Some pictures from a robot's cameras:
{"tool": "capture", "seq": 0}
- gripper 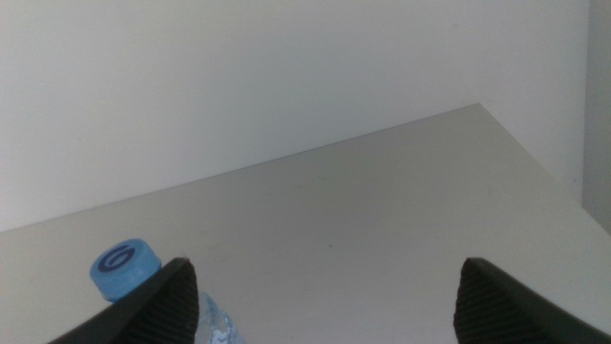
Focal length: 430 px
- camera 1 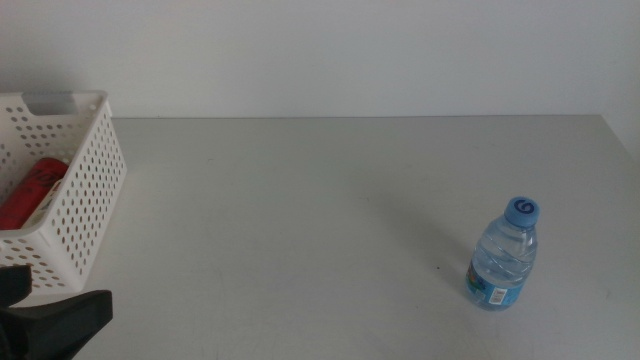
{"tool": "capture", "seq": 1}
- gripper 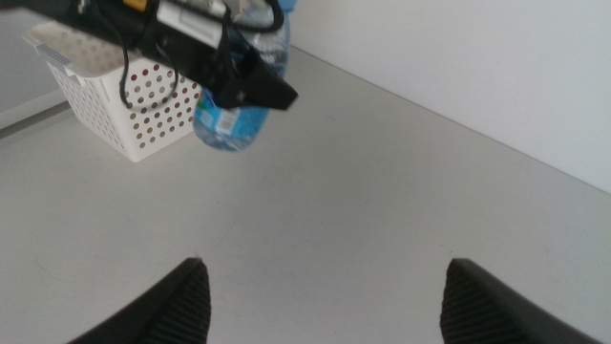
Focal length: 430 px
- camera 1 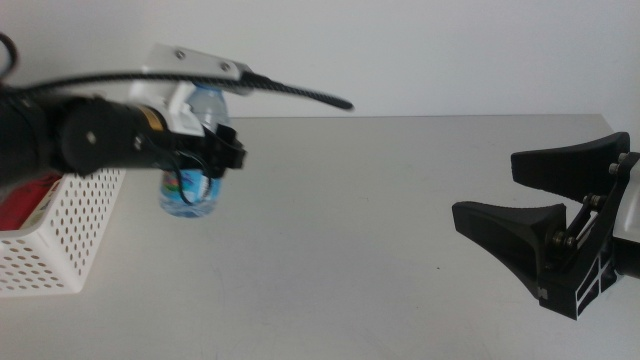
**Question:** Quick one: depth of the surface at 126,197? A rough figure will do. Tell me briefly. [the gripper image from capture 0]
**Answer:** Approximately 649 mm.

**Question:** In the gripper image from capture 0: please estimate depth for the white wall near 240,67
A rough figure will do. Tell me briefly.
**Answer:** Around 549 mm.

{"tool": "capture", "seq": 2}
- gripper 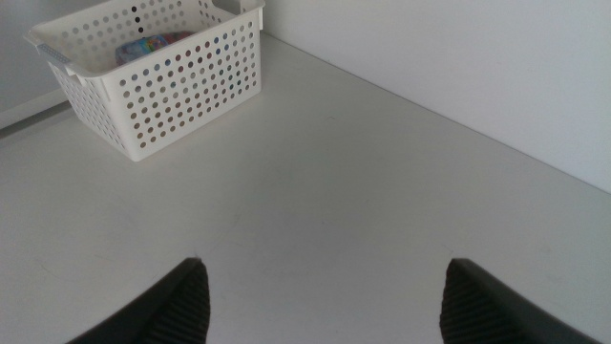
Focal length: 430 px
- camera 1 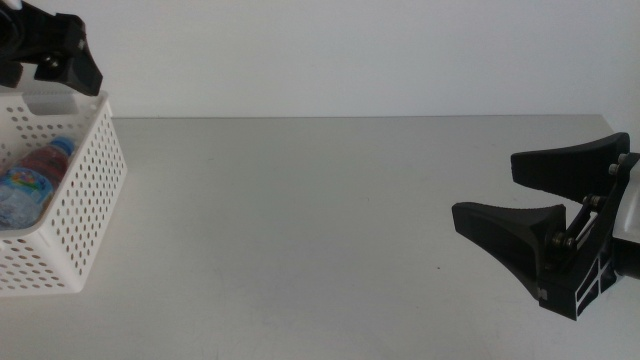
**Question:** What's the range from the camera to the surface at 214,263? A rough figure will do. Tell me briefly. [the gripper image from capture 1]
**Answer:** Maybe 469 mm.

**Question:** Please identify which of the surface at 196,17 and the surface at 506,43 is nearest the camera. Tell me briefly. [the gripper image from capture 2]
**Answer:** The surface at 506,43 is in front.

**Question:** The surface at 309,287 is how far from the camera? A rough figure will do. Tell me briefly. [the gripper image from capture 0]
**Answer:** Depth: 393 mm.

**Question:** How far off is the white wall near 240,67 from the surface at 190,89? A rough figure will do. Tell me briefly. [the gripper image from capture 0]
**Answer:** They're about 72 mm apart.

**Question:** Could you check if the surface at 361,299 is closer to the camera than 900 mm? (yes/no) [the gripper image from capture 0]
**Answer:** yes

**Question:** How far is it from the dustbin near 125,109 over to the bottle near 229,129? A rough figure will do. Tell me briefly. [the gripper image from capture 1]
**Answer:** Just about 204 mm.

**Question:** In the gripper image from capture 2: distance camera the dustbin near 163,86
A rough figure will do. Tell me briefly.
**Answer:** 541 mm from the camera.

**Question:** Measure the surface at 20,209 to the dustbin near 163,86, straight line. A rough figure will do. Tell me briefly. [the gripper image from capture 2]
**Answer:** They're about 233 mm apart.

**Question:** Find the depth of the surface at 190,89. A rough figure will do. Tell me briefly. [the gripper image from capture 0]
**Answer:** Maybe 562 mm.

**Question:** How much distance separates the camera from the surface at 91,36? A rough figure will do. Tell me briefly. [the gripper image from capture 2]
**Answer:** Roughly 622 mm from the viewpoint.

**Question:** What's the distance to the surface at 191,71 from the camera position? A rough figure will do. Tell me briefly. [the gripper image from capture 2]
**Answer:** 562 mm.

